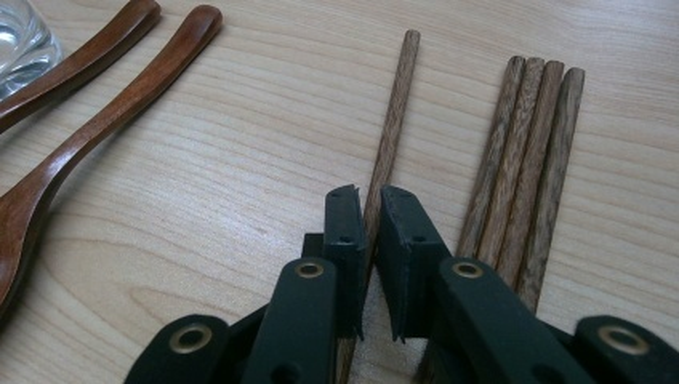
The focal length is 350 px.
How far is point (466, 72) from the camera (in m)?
0.15
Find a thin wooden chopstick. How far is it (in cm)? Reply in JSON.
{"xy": [540, 125], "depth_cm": 12.7}
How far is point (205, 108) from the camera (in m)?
0.14
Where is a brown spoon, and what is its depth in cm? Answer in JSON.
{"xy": [58, 77], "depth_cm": 14.3}
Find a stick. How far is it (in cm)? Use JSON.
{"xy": [534, 266], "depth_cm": 10.4}
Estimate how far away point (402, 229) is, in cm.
7.8
